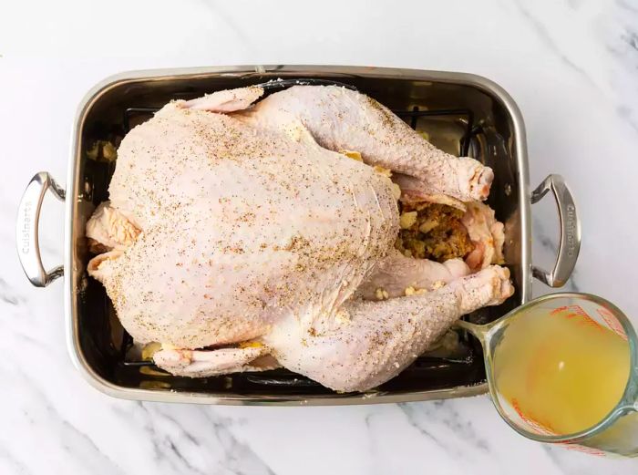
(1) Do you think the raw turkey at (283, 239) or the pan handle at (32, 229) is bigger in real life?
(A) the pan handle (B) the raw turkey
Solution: (B)
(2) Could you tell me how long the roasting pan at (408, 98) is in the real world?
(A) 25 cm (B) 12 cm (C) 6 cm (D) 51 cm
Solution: (D)
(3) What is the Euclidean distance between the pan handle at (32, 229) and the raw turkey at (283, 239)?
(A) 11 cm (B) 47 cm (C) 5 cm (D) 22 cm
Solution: (D)
